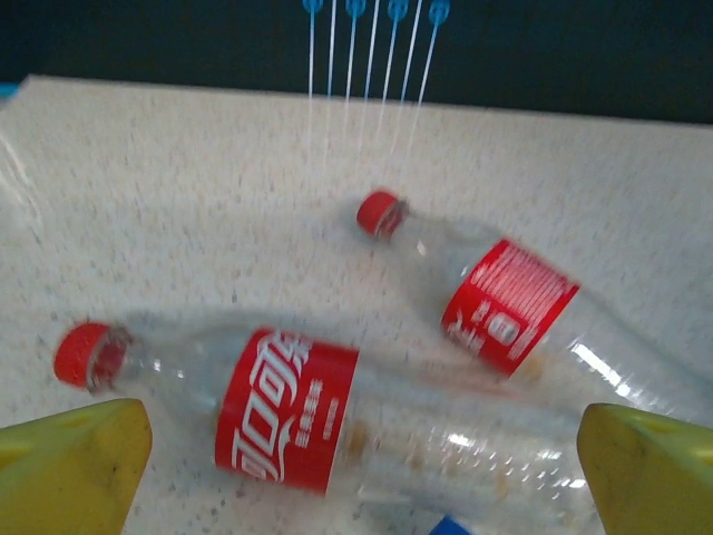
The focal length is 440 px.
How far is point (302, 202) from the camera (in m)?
0.324
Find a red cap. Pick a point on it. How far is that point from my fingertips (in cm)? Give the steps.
Where the fingertips would meet: pixel (362, 426), depth ≈ 9.3 cm
Red cap: pixel (72, 356), depth ≈ 18.1 cm
Forward = object depth - fingertip depth = 18.1 - 9.3 = 8.8 cm
Right of the fingertips ≈ -12.1 cm
Down from the fingertips ≈ 0.3 cm
Straight-line distance = sqrt(forward^2 + right^2 + down^2) = sqrt(8.8^2 + (-12.1)^2 + 0.3^2) = 15.0 cm
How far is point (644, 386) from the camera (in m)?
0.204
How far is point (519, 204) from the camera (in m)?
0.347
